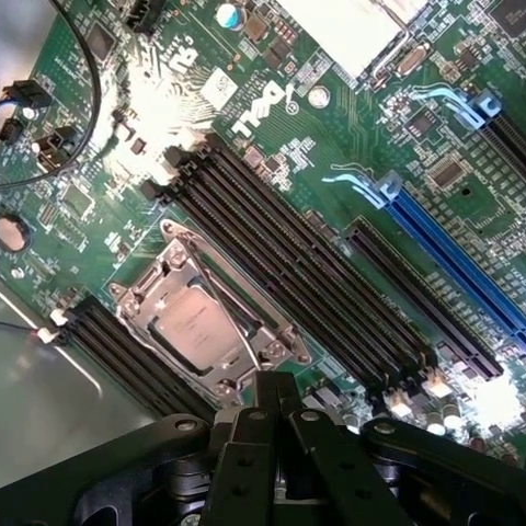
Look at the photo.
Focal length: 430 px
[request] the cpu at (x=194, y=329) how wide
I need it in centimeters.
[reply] About 4.1 cm.
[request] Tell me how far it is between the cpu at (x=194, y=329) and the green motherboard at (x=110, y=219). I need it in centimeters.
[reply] About 7.3 cm.
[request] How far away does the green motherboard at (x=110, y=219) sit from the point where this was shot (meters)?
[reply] About 0.227 m.
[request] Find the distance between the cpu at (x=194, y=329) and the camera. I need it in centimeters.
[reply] About 22.9 cm.
